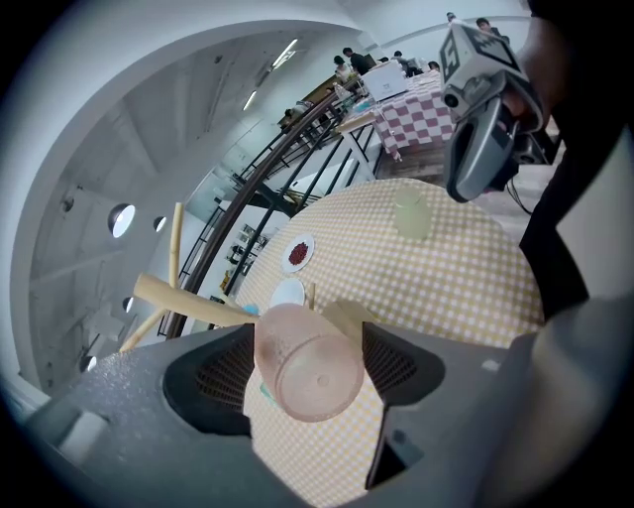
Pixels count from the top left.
Q1. Find a peg and give the pixel. Not visible? Then just say unknown.
A1. (188,302)

